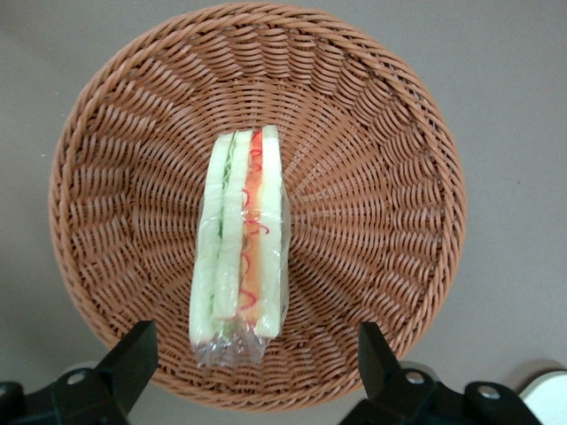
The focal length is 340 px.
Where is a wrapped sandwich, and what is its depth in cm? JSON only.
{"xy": [239, 239], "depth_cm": 19.0}
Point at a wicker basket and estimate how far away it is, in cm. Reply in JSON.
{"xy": [107, 178], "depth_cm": 26.4}
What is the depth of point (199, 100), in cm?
26.9
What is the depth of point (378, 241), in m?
0.285
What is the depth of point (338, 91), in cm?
26.0
